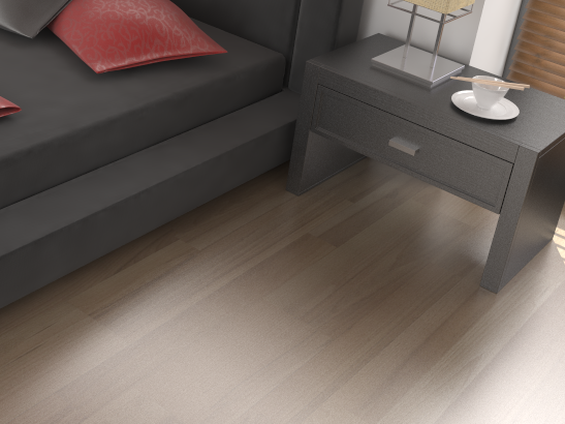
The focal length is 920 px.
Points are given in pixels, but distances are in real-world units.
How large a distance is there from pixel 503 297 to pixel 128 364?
1.02m

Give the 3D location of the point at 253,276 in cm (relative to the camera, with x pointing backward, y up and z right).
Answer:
(-237, -16, -7)

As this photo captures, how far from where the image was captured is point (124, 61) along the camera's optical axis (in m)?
2.56

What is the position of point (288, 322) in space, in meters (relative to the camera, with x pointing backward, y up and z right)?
(-2.23, -0.26, 0.01)

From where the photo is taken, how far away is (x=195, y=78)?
2640 millimetres

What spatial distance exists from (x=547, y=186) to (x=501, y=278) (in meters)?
0.28

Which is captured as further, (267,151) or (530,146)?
(267,151)

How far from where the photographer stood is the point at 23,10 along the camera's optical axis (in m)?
2.69

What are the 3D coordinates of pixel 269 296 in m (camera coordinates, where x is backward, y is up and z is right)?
(-2.31, -0.21, -0.03)

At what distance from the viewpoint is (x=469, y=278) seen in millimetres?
2506

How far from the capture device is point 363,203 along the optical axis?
278cm

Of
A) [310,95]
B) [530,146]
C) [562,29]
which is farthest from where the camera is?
[562,29]

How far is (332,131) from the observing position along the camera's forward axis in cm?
261

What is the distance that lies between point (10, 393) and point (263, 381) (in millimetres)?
535

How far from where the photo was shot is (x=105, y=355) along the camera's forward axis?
2.04 meters

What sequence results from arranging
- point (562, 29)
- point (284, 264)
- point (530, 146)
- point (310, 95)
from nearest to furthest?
point (530, 146), point (284, 264), point (310, 95), point (562, 29)

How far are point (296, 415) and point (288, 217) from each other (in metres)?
0.79

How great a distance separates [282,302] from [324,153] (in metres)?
0.64

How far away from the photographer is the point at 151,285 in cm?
228

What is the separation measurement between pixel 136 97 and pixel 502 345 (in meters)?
1.14

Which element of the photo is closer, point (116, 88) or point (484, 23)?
point (116, 88)

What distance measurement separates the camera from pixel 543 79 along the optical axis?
2922 mm

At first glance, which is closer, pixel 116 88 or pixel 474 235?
pixel 116 88
